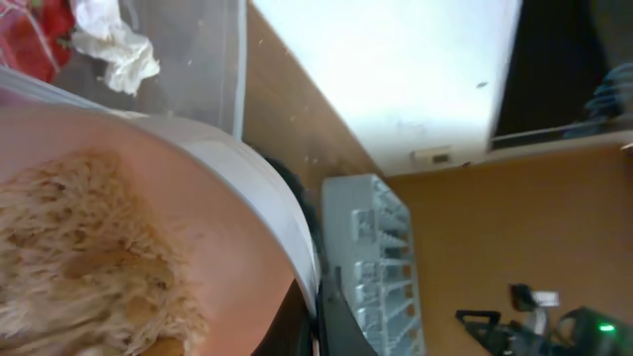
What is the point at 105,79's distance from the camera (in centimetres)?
24.5

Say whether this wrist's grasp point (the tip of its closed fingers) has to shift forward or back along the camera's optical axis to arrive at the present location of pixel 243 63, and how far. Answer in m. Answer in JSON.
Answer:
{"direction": "forward", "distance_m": 0.159}

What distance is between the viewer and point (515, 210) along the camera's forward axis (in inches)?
44.58

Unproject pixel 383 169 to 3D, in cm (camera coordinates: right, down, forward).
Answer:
(25.7, -3.5, 125.5)

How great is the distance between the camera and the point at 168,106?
264 mm

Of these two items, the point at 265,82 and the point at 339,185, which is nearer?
the point at 265,82

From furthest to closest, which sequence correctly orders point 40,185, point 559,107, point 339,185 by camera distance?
point 559,107
point 339,185
point 40,185

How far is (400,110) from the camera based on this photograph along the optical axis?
0.82 metres

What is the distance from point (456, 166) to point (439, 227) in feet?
0.81

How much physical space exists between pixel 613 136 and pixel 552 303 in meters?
0.79

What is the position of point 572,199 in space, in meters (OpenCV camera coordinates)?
(0.866, 0.071, 1.080)

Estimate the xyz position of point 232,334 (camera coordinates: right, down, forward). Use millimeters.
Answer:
(-35, 65, 133)

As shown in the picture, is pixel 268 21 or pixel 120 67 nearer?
pixel 120 67

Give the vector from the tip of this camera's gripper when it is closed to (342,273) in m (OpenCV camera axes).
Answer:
(0.047, 0.140, 0.491)

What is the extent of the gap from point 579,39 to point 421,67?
313mm

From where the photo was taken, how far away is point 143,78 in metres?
0.28

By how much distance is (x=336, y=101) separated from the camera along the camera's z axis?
30.14 inches

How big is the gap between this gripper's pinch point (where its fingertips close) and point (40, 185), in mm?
102

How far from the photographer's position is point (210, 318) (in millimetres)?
135

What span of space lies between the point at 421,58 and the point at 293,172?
0.34 meters

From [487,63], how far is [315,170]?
41.2 cm

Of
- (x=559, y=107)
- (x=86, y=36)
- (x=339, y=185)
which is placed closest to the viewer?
(x=86, y=36)

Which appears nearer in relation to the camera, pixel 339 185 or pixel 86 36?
pixel 86 36

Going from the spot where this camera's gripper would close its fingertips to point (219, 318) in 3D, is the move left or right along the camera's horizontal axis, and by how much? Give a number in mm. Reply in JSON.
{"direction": "left", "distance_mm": 40}

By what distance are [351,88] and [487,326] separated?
523 millimetres

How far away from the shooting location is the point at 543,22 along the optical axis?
0.58 metres

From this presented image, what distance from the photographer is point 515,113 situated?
2.890ft
